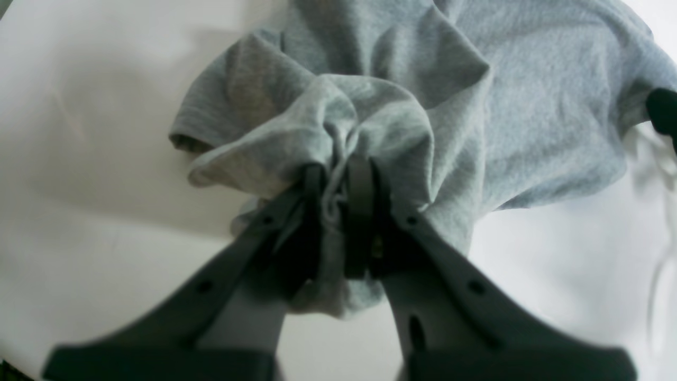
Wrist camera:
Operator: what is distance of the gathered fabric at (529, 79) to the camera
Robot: 22.4 centimeters
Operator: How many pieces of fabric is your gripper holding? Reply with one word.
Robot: One
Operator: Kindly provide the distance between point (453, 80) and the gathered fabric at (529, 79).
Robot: 6.6 centimeters
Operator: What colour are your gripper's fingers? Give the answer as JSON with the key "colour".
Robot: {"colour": "black"}
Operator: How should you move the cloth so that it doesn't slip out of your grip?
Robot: Grip firmly and lift slowly.
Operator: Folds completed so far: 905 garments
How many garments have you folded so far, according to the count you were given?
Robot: I have folded 905 garments so far.
